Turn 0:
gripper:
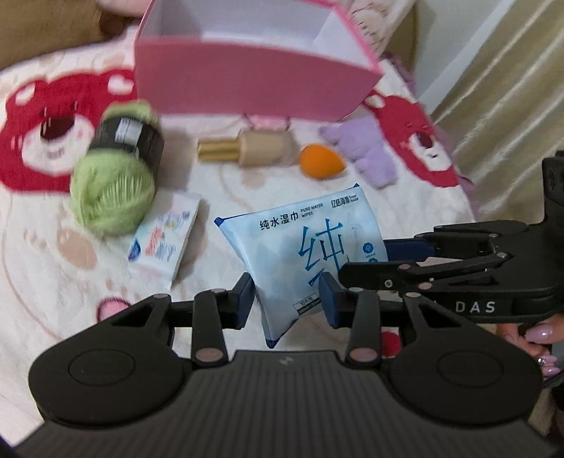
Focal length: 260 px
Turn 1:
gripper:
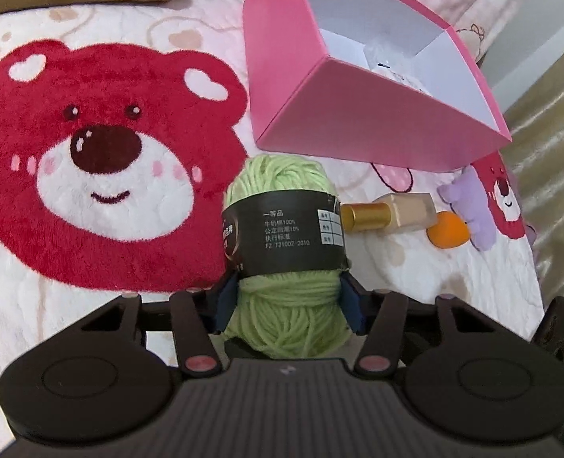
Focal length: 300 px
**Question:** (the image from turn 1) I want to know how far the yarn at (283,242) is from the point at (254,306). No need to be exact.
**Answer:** roughly 3 centimetres

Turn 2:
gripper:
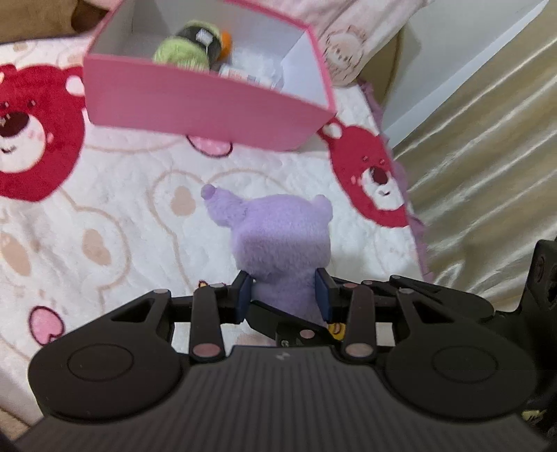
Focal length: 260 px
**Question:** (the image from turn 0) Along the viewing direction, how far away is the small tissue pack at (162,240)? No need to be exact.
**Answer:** Maybe 20 centimetres.

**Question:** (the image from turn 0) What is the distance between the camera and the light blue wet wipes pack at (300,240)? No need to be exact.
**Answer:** Its depth is about 16 centimetres.

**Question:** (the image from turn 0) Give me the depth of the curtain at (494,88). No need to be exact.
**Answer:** The curtain at (494,88) sits about 50 centimetres away.

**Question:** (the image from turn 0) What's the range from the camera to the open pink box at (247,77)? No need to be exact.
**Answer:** 25 centimetres, roughly.

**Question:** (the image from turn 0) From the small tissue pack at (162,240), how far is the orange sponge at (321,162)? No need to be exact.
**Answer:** It's about 18 centimetres.

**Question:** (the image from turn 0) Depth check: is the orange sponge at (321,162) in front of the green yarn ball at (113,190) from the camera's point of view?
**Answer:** no

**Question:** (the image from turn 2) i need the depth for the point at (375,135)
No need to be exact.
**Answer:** Depth: 49 centimetres.

